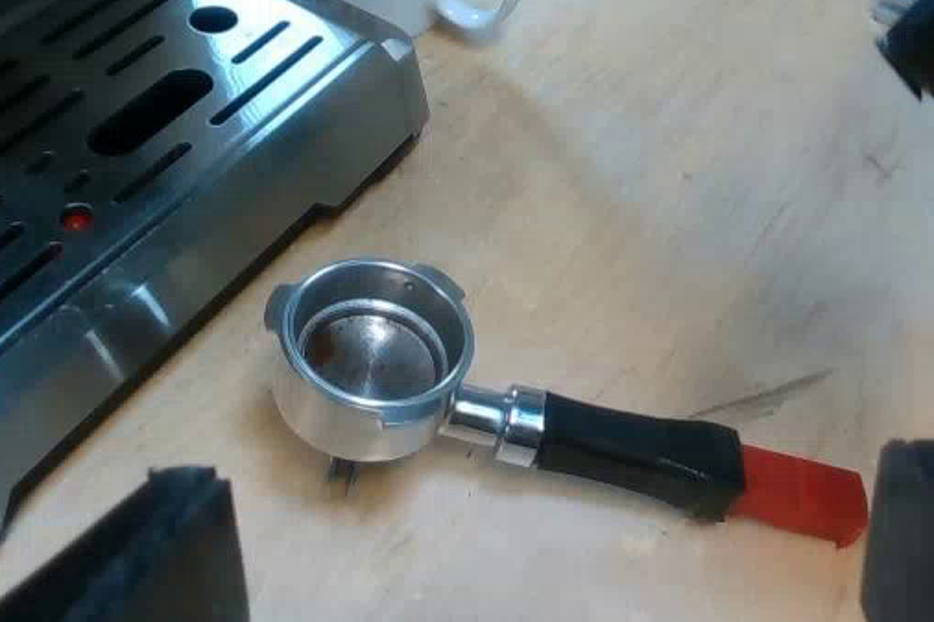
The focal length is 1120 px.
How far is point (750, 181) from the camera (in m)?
0.507
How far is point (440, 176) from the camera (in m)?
0.484
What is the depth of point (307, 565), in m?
0.355
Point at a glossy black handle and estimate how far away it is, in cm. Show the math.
Position in the image: (678, 462)
Endpoints: (545, 430), (744, 479)
Apparent span = √((744 − 545)² + (479 − 430)²) = 205 px
Physical span ≈ 6.8 cm
Distance = focal length × physical span / apparent span = 1120 × 6.8 / 205 = 37.2 cm
